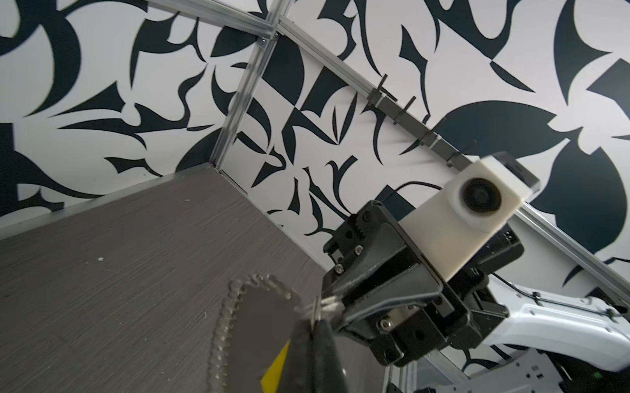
Prompt: How much farther from the camera is the spot at pixel (70, 231) than the spot at pixel (602, 303)? [cm] Answer in a sentence.
Response: Relative to the camera, the spot at pixel (70, 231) is deeper than the spot at pixel (602, 303) by 11.4 centimeters.

Prompt: What's the range from the camera to the spot at pixel (184, 87)? [cm] Answer in a sentence.
Response: The spot at pixel (184, 87) appears at a camera distance of 58.4 centimeters.

Prompt: 10 centimeters — is the spot at pixel (407, 278) closer than that to the camera? Answer yes or no.
Response: no

Prompt: I want the one farther from the camera, the spot at pixel (548, 232) or the spot at pixel (227, 126). Answer in a sentence.
Response: Of the spot at pixel (548, 232) and the spot at pixel (227, 126), the more remote from the camera is the spot at pixel (227, 126).

Prompt: distance camera the spot at pixel (618, 299)
[cm] Answer in a sentence.
Response: From the look of it, the spot at pixel (618, 299) is 59.2 centimeters from the camera.

